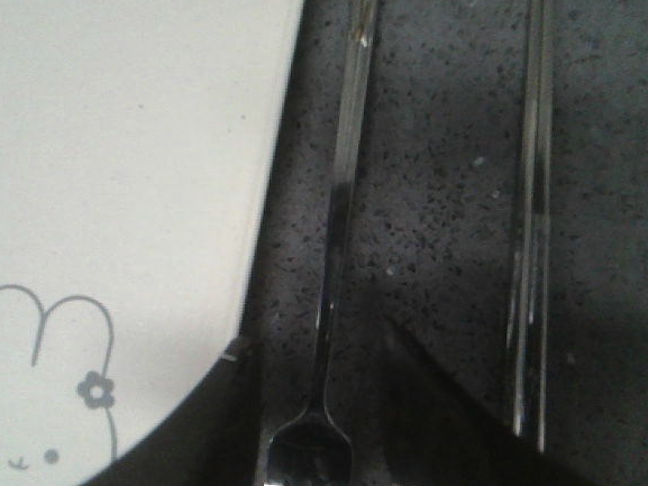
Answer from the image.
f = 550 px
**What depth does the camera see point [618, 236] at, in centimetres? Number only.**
17.3

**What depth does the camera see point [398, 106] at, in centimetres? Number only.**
17.6

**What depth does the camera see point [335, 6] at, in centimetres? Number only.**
17.9

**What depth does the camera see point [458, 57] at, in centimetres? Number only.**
17.7

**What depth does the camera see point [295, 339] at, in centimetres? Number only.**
17.3

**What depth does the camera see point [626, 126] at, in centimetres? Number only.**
17.5

